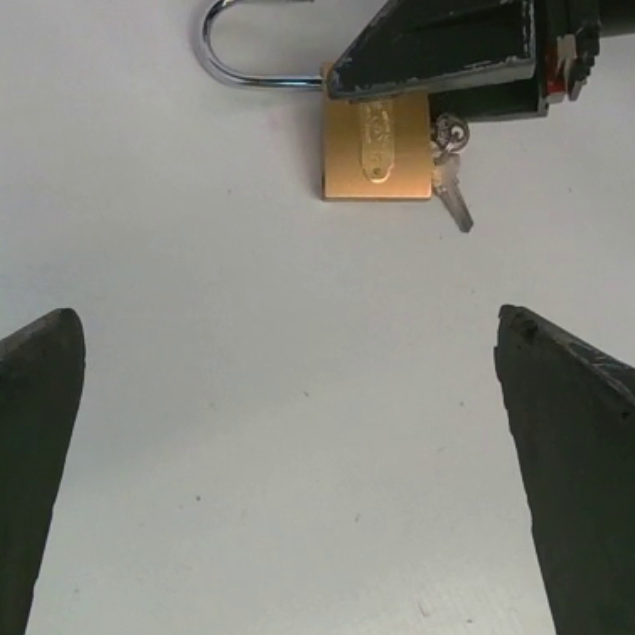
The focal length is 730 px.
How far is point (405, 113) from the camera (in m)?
0.346
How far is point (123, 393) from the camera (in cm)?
27.7
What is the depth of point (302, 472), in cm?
28.7
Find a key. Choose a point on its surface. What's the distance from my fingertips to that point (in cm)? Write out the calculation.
Where the fingertips would meet: at (289, 326), depth ≈ 14.9 cm
Key: at (448, 160), depth ≈ 36.5 cm
Forward = object depth − fingertip depth = 36.5 − 14.9 = 21.6 cm
Right of the fingertips ≈ 7.8 cm
Down from the fingertips ≈ -5.8 cm
Total distance = √(forward² + right² + down²) = √(21.6² + 7.8² + (-5.8)²) = 23.7 cm
